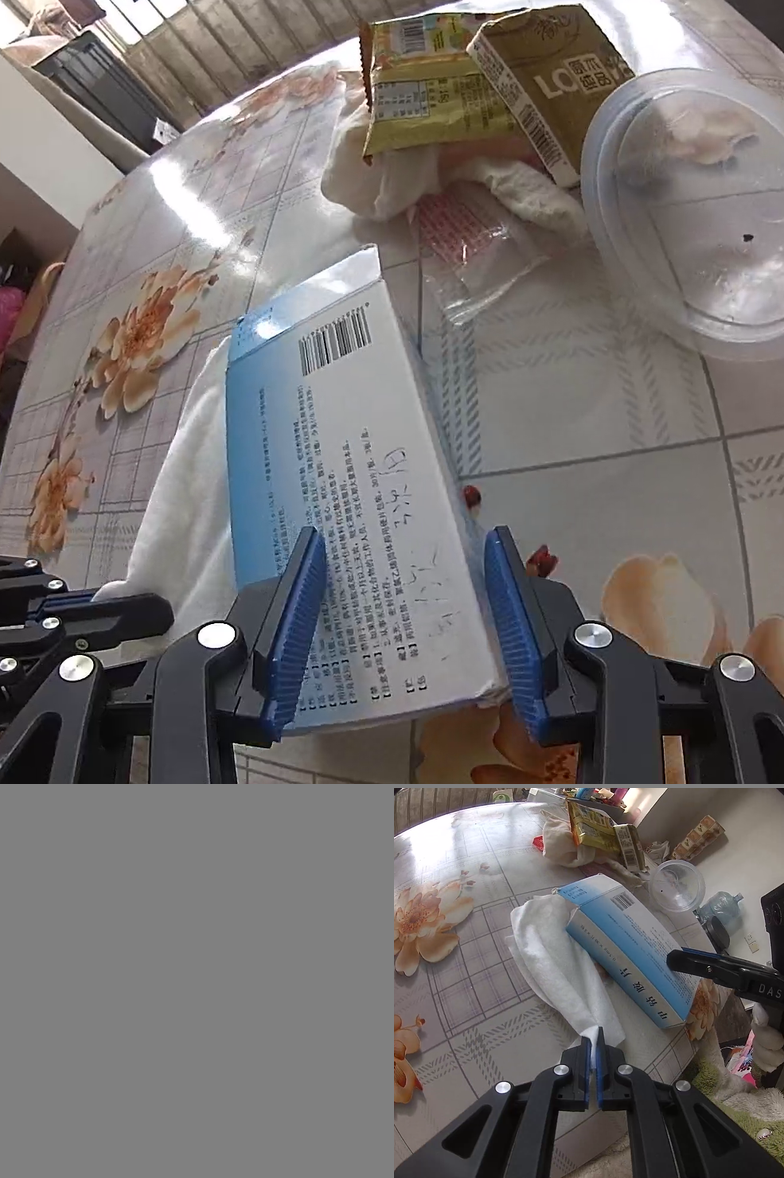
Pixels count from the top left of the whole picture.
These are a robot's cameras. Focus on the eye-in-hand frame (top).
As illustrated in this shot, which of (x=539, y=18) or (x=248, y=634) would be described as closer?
(x=248, y=634)

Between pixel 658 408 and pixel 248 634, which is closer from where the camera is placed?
pixel 248 634

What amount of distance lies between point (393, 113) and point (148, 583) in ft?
0.718

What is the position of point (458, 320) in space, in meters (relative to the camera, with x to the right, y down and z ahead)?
(0.025, -0.026, 0.178)

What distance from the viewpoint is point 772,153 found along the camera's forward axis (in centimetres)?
14.8

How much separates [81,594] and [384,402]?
0.146m

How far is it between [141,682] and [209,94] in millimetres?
2723

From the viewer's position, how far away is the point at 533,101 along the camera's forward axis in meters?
0.155

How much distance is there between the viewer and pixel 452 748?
0.357 feet

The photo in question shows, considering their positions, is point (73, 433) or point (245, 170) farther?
point (245, 170)

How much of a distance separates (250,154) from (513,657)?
0.378m

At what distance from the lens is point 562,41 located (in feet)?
0.474

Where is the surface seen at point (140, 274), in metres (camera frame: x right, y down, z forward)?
(-0.194, -0.093, 0.332)

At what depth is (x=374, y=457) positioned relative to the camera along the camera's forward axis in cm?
11.9

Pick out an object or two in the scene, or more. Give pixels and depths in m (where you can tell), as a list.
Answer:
- box [351, 508]: 0.116 m
- yellow snack bag [428, 93]: 0.182 m
- olive drink carton [549, 78]: 0.149 m
- crumpled cloth [389, 173]: 0.207 m
- tissue [184, 523]: 0.174 m
- clear wrapper [477, 253]

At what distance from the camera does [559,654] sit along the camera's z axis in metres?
0.070

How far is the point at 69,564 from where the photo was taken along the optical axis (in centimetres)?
22.4

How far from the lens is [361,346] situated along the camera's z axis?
0.452 feet
